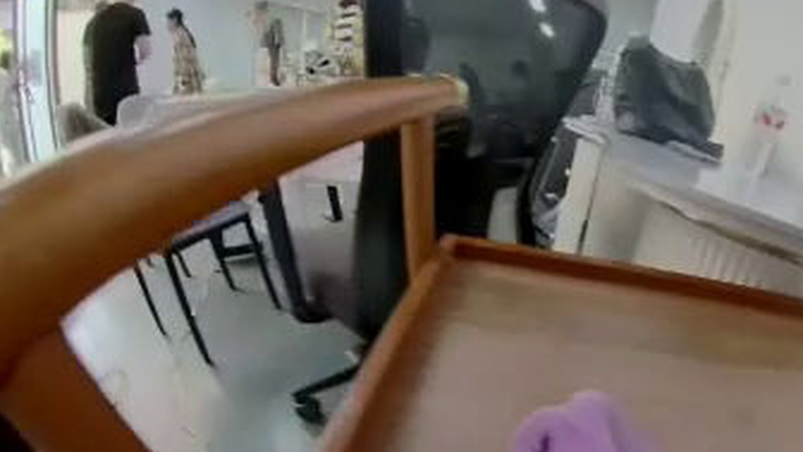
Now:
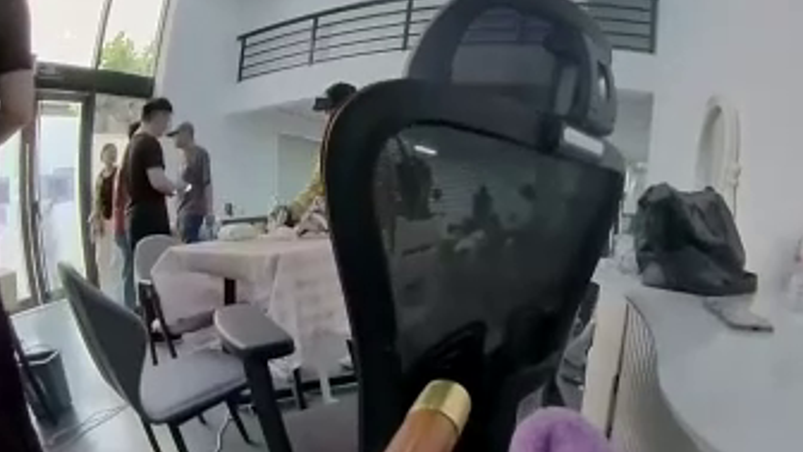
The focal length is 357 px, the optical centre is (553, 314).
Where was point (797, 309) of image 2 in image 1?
[750, 165]
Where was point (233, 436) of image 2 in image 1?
[220, 286]
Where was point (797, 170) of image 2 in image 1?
[781, 62]
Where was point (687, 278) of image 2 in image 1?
[656, 125]
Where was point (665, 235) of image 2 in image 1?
[643, 88]
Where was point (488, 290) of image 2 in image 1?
[479, 91]
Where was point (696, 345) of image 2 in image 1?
[648, 152]
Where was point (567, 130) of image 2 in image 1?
out of view
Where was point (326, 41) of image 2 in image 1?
out of view
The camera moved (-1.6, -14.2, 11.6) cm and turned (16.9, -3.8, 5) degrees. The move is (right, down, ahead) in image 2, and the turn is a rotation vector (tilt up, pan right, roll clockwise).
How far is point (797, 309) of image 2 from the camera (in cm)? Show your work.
In image 1: (750, 165)
Lens distortion: too large to triangulate
Estimated depth ≈ 59.7 cm
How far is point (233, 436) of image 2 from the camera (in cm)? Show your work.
In image 1: (220, 286)
Lens distortion: too large to triangulate
Estimated depth ≈ 114.3 cm
